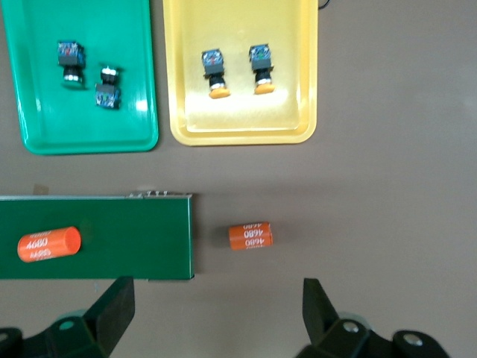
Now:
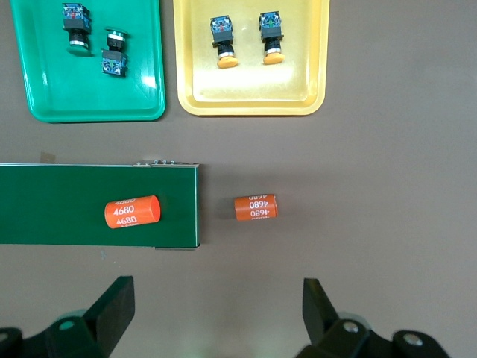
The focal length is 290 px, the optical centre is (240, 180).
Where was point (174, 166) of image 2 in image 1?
[166, 198]
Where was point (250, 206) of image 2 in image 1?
[245, 236]
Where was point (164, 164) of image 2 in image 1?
[157, 195]
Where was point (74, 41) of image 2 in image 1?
[69, 76]
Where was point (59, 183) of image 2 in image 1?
[52, 217]
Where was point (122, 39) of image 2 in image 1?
[115, 73]
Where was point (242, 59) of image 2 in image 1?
[233, 89]
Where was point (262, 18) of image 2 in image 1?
[252, 50]
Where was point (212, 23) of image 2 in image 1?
[203, 56]
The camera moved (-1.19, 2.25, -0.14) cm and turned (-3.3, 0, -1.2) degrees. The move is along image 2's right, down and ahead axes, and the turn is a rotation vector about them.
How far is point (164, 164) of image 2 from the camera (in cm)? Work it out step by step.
Same point in image 1: (157, 195)
Lens distortion: small
Corrected for the turn = (157, 195) rotated by (3.3, 0, 1.2) degrees = (157, 177)
Parallax in y = 177 - 164 = 13 px
Pixels from centre = 177 - 180 = -3 px
Depth = (focal length * move down - pixels from centre * move ahead) / parallax = (290 * 2.25 - (-3) * (-0.14)) / 13 = (652.5 - 0.42) / 13 = 652.08 / 13 = 50.2 cm
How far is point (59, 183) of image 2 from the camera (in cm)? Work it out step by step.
Same point in image 1: (52, 217)
Lens distortion: small
Corrected for the turn = (52, 217) rotated by (3.3, 0, 1.2) degrees = (52, 196)
Parallax in y = 196 - 183 = 13 px
Pixels from centre = 196 - 180 = 16 px
Depth = (focal length * move down - pixels from centre * move ahead) / parallax = (290 * 2.25 - 16 * (-0.14)) / 13 = (652.5 - (-2.24)) / 13 = 654.74 / 13 = 50.4 cm
